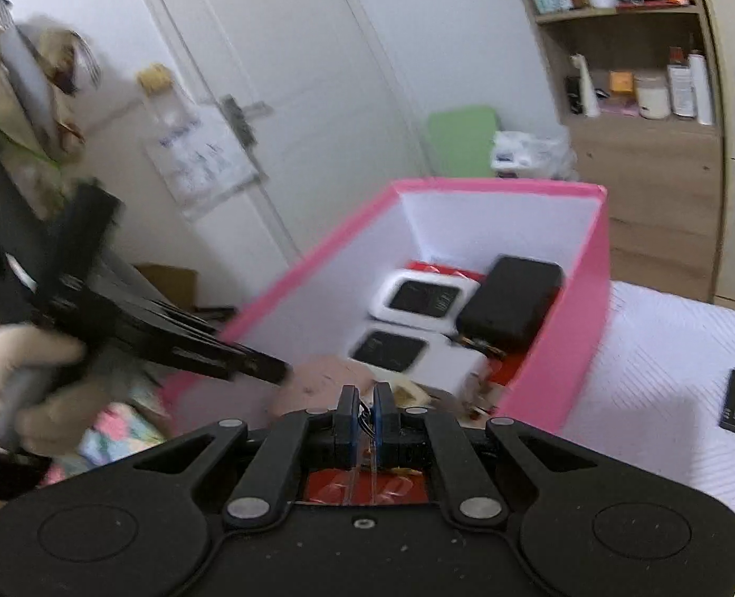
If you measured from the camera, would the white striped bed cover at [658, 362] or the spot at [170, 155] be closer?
white striped bed cover at [658, 362]
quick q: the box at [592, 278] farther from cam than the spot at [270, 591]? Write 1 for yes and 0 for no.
1
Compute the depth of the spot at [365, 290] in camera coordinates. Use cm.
36.5
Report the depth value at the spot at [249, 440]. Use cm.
8.5
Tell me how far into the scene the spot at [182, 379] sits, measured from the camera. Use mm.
242
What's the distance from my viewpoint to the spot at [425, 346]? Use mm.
305
